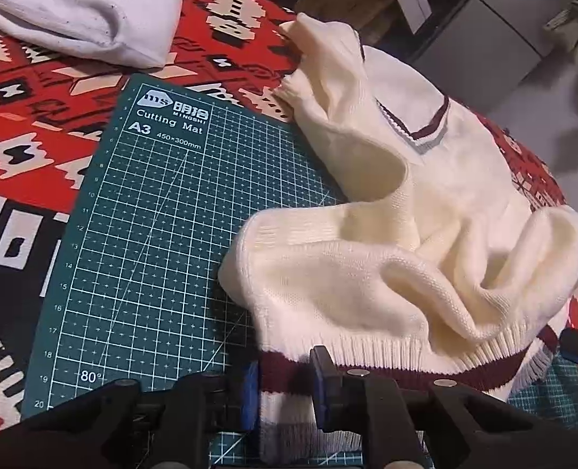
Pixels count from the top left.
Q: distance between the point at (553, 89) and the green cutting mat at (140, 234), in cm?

about 197.9cm

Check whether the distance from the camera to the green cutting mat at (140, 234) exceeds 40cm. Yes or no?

no

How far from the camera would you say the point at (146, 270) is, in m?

about 0.173m

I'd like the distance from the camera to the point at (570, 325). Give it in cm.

about 36.9cm

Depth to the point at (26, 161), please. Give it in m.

about 0.172m

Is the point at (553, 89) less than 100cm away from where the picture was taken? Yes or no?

no

